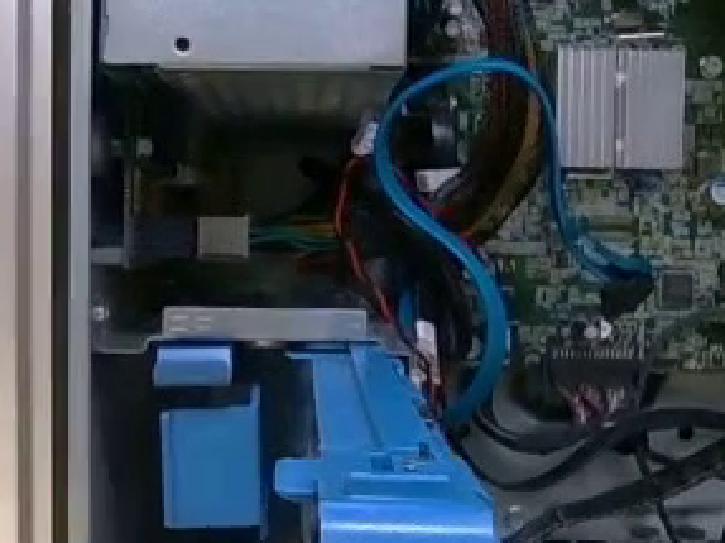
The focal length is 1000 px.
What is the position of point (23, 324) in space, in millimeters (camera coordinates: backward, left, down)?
(-370, 128, 20)

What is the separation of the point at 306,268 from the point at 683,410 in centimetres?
15.9

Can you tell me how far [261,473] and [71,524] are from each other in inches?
1.64

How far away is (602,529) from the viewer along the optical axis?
36.9cm

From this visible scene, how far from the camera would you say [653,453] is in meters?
0.37

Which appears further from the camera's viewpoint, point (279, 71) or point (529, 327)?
point (529, 327)

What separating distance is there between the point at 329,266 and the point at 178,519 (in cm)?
9.6

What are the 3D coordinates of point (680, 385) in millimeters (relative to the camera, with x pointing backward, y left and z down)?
(-369, -115, 41)

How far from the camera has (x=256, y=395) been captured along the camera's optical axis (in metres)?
0.22

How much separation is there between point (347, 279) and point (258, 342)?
7.2 cm

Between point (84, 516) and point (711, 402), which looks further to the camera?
point (711, 402)

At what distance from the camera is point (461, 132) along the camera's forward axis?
33.4 cm

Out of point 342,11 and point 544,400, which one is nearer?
point 342,11

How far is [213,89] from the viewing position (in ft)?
0.78

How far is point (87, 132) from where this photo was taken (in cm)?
19.8

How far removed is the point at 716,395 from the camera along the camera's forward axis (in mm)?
371

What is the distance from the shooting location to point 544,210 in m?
0.35
